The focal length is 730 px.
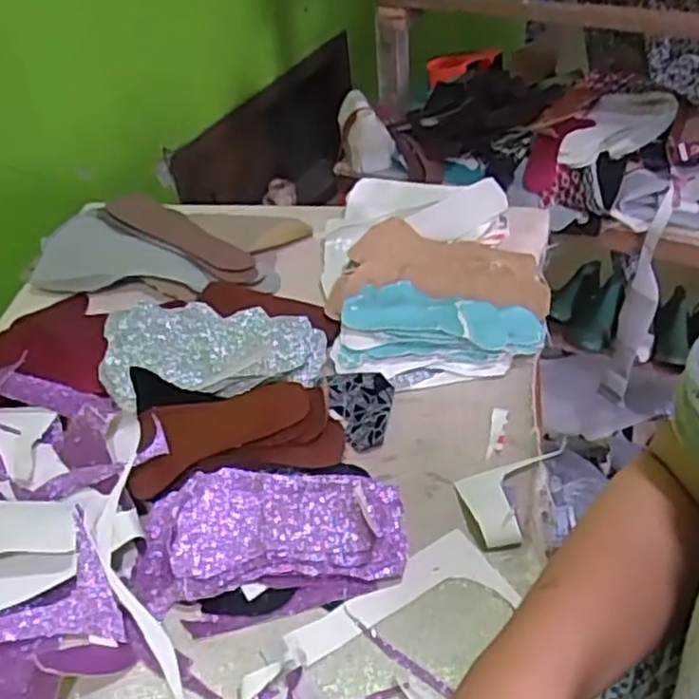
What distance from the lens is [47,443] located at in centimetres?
65.5

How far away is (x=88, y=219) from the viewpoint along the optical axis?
930mm

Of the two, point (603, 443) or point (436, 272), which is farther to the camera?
point (603, 443)

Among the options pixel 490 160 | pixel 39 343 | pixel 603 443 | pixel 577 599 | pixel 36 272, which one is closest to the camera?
pixel 577 599

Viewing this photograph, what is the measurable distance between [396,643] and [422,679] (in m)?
0.032

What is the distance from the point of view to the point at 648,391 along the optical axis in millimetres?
1649

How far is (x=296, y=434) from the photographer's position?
653 mm

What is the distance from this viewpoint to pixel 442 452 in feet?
2.184

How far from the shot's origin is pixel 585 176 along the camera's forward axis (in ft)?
3.658

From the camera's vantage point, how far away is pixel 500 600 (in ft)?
1.818

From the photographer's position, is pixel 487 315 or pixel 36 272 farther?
pixel 36 272

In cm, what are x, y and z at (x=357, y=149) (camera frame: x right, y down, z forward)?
(1.4, -34.3, 125.9)

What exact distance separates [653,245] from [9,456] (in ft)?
3.000

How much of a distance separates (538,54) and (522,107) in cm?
33.9

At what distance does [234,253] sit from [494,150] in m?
0.531

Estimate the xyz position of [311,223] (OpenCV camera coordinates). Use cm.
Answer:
(-4.7, -15.9, 92.5)

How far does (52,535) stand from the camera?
55.8cm

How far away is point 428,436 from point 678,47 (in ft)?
3.253

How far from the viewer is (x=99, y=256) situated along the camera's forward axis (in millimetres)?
872

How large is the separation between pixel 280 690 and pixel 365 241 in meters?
0.477

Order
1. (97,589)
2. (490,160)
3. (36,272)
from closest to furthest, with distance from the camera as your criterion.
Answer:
(97,589) < (36,272) < (490,160)

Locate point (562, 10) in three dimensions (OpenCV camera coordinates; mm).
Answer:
(319, -507, 1099)

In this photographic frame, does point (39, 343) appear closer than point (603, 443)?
Yes
